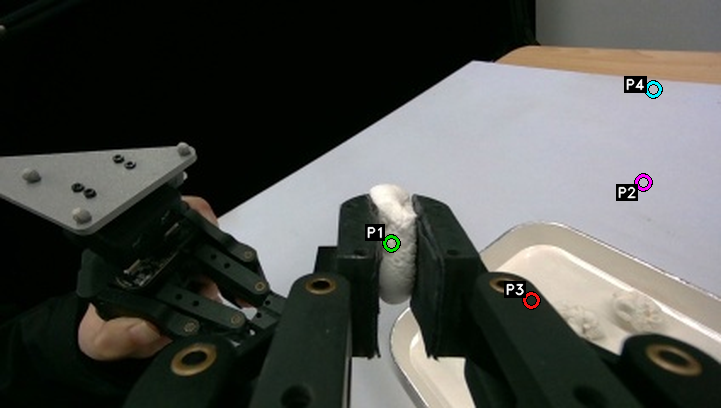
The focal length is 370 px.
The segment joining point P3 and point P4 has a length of 40.6 cm.
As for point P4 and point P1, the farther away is point P4.
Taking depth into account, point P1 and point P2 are 27.4 cm apart.
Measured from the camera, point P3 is 6.4 cm away.
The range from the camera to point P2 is 27.3 cm.
